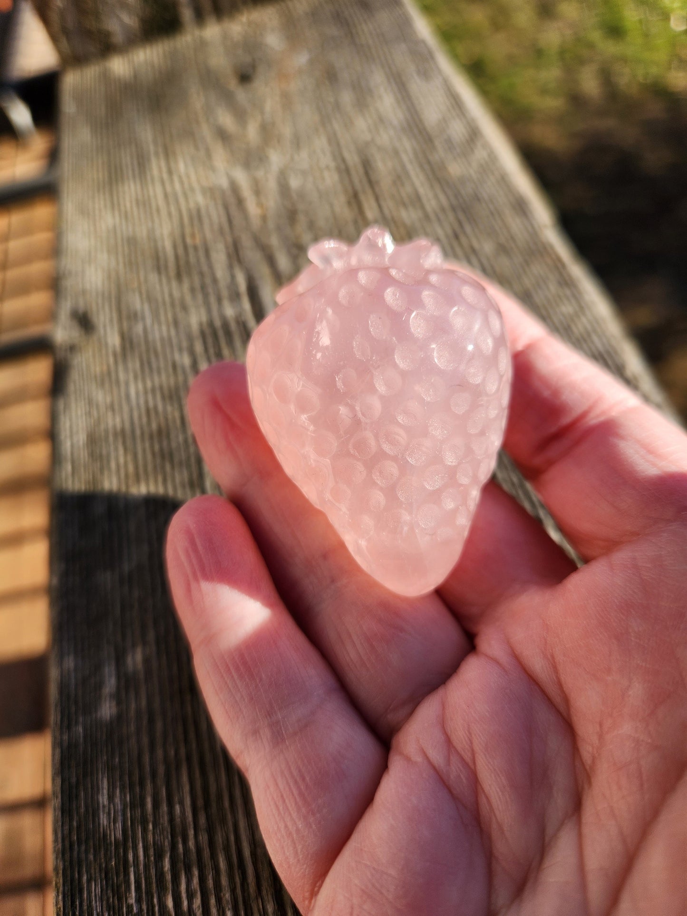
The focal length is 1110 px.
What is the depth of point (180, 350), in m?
0.23
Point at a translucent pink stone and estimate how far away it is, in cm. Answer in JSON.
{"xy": [384, 400], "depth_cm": 17.9}
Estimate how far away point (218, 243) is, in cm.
24.5
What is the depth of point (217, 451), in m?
0.20
